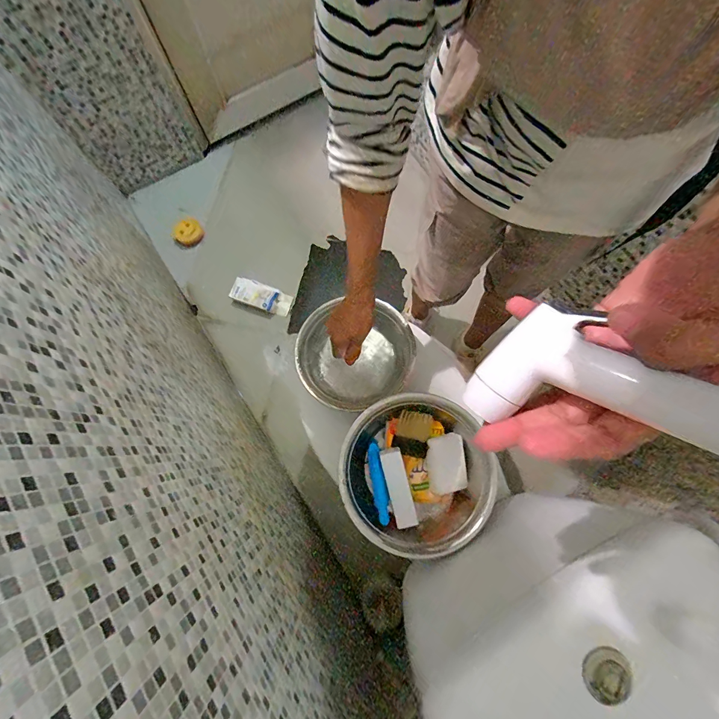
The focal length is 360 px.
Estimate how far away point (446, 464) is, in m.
0.661
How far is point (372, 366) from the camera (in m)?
0.702
